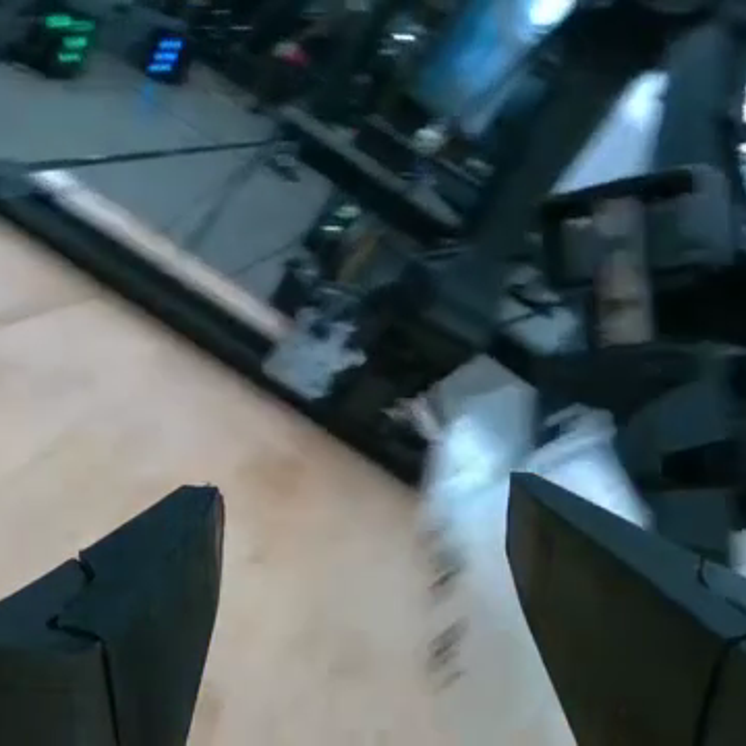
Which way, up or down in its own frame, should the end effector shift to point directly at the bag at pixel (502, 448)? down
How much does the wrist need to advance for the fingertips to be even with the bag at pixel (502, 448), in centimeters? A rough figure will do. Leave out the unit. 9
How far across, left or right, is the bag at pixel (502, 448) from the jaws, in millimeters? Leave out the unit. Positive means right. +51
